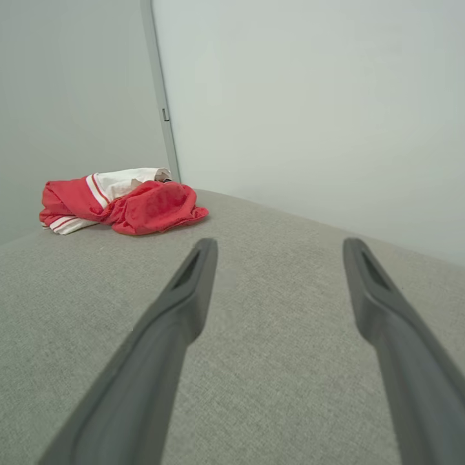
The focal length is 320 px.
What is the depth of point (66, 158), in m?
0.77
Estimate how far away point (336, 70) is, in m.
0.58
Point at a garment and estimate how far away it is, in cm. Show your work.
Position in the image: (124, 199)
Opposite edges: (42, 201), (195, 201)
Apparent size = 195 - 42 = 153 px
True size ≈ 24.0 cm
Depth = focal length * true size / apparent size = 320 * 24.0 / 153 = 50.2 cm
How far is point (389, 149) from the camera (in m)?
0.57
